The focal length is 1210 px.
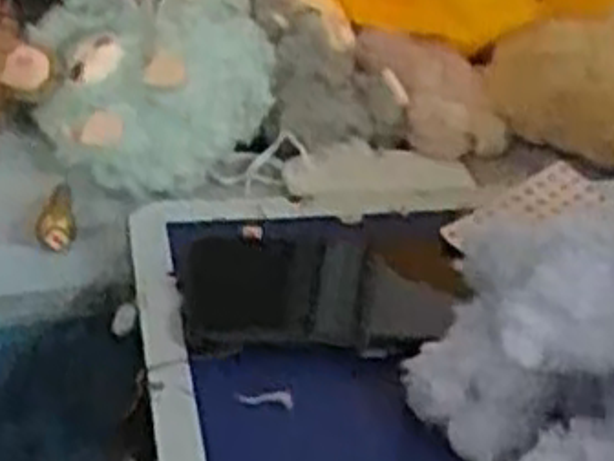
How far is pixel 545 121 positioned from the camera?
0.728 m

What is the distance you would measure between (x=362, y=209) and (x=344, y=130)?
8.0 cm

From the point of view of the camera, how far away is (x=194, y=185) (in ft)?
2.155

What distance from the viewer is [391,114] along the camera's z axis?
726mm

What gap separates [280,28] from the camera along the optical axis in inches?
27.96

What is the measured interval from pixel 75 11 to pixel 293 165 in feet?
0.608

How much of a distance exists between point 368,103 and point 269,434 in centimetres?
28.2

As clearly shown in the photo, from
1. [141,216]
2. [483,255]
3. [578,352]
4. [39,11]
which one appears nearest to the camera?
[578,352]

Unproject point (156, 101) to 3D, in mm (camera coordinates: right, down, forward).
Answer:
(-81, -70, 651)

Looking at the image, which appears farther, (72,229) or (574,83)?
(574,83)

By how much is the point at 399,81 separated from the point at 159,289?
224 millimetres

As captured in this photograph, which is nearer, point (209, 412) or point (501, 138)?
point (209, 412)

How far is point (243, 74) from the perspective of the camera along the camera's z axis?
671mm

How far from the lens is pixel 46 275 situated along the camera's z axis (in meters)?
0.598

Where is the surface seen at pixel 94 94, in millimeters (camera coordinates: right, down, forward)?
(-121, -77, 683)

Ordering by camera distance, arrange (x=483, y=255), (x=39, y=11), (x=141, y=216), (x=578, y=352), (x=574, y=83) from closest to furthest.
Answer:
(x=578, y=352), (x=483, y=255), (x=141, y=216), (x=574, y=83), (x=39, y=11)

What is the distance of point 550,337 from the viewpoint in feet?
1.535

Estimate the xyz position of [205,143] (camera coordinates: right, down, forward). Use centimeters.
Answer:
(-5.6, -4.8, 66.1)

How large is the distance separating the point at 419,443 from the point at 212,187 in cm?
22.2

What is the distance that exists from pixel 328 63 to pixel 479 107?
3.65 inches

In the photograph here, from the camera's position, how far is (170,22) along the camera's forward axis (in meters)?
0.675

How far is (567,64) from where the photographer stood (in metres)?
0.689
